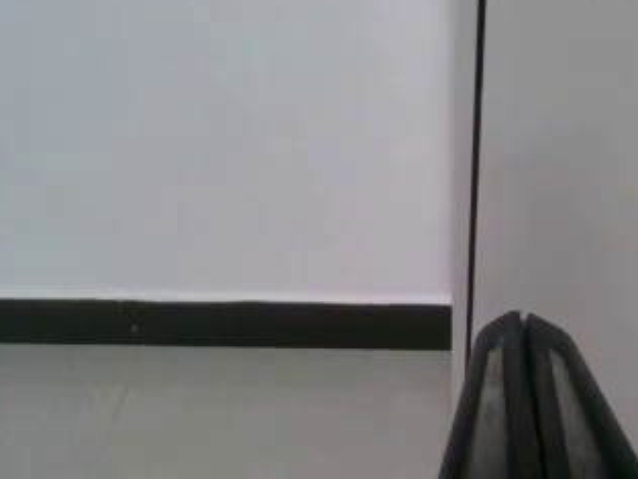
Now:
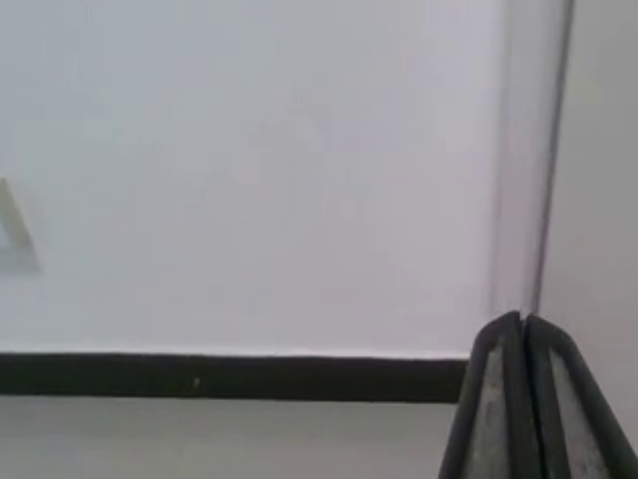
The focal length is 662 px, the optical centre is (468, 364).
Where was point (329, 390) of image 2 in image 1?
[276, 337]
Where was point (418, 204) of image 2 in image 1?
[360, 132]
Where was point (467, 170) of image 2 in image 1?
[414, 91]
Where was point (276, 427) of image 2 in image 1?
[219, 378]
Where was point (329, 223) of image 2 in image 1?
[258, 154]
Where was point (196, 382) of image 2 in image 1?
[130, 329]
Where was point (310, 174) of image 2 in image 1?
[230, 97]
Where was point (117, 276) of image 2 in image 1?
[25, 215]
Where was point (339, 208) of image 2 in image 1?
[268, 137]
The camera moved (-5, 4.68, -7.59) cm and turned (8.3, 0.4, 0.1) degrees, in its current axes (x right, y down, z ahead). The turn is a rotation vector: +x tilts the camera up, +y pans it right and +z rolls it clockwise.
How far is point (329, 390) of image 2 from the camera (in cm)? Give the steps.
Same point in image 1: (276, 337)
Lens distortion: small
With the camera's turn undone = (276, 337) rotated by (-8.3, -0.4, -0.1) degrees = (270, 434)
Disparity in x = 270 - 329 = -59 px
Pixels from centre = 270 - 468 = -198 px
Depth = (focal length · move right - pixels from centre · move ahead) / disparity = (662 · (-5) - (-198) · (-7.59)) / (-59) = (-3310 - 1502.82) / (-59) = -4812.82 / (-59) = 81.6 cm
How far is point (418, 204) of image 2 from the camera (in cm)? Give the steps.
Same point in image 1: (360, 132)
Lens distortion: small
With the camera's turn undone = (360, 132) rotated by (-8.3, -0.4, -0.1) degrees = (359, 235)
Disparity in x = 359 - 418 = -59 px
Pixels from centre = 359 - 468 = -109 px
Depth = (focal length · move right - pixels from centre · move ahead) / disparity = (662 · (-5) - (-109) · (-7.59)) / (-59) = (-3310 - 827.31) / (-59) = -4137.31 / (-59) = 70.1 cm
